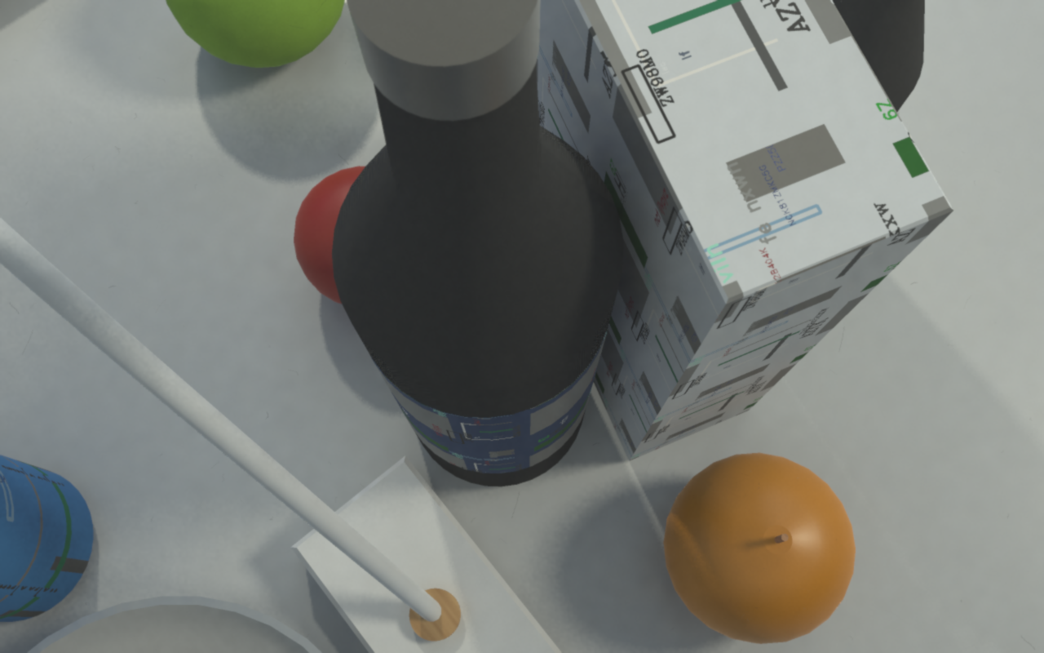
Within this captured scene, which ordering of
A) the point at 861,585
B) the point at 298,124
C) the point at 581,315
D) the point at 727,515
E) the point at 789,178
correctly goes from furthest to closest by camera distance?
the point at 298,124 > the point at 861,585 > the point at 727,515 > the point at 581,315 > the point at 789,178

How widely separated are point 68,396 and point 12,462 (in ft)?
0.212

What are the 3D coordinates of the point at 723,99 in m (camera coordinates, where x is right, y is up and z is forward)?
(0.047, 0.052, 0.237)

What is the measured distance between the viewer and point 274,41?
44.5cm

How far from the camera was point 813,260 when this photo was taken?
0.740 ft

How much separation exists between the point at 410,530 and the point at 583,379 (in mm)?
132

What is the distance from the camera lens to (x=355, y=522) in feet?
1.331

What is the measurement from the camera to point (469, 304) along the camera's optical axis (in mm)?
231

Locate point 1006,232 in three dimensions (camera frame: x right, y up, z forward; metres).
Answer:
(0.220, 0.043, 0.466)

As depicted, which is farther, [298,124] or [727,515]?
[298,124]

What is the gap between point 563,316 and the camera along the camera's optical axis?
0.806 feet

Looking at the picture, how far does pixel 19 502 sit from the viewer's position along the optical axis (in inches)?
14.37

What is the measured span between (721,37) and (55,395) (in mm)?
338

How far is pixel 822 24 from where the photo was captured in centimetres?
24.2

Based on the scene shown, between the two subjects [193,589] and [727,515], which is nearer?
[727,515]

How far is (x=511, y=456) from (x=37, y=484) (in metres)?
0.182

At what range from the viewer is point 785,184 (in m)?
0.231
